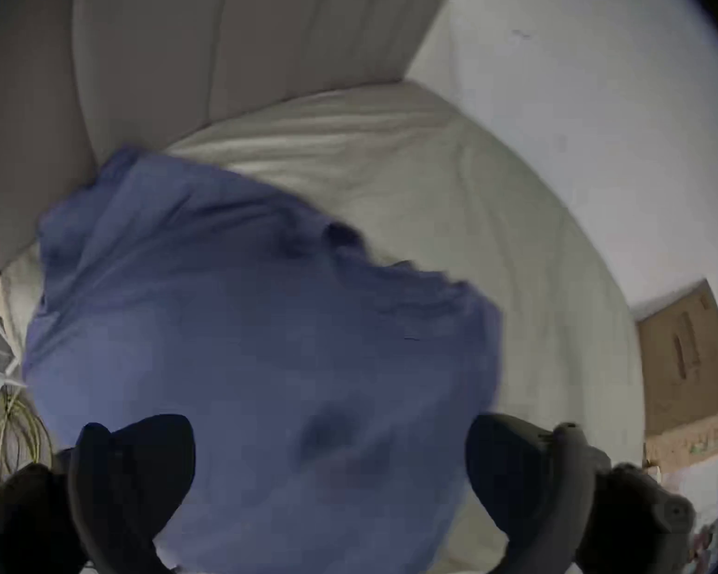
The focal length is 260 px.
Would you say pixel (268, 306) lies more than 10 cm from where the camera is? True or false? true
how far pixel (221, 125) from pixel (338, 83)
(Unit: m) The distance is about 0.309 m.
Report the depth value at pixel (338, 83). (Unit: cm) It's roughly 44.2 cm from the lens.
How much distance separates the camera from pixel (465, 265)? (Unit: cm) It's 29.8 cm away.
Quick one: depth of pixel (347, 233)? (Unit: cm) Roughly 24.7 cm.
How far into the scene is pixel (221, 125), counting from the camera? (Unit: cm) 26.7 cm, roughly.
